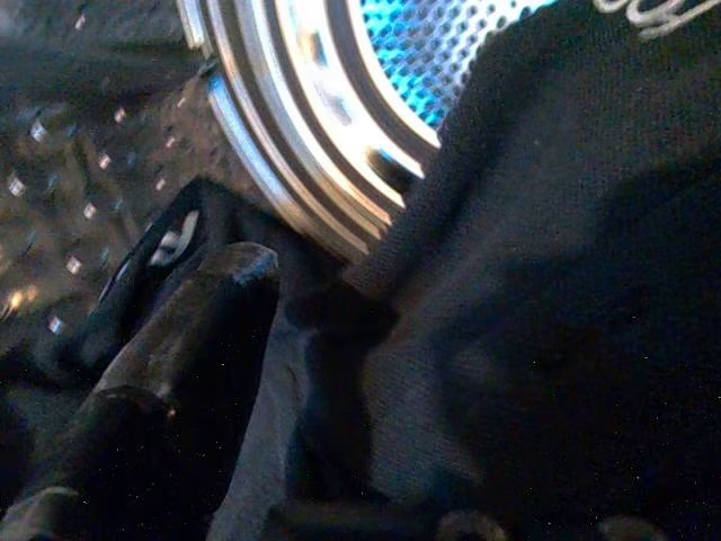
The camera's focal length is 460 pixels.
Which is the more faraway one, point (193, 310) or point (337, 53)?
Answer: point (337, 53)
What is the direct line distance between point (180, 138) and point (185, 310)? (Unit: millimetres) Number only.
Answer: 377
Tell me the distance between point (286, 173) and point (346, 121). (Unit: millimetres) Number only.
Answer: 78
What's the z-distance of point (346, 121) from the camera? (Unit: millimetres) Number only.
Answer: 448
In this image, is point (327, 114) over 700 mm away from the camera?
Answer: No.
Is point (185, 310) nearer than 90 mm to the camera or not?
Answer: Yes.
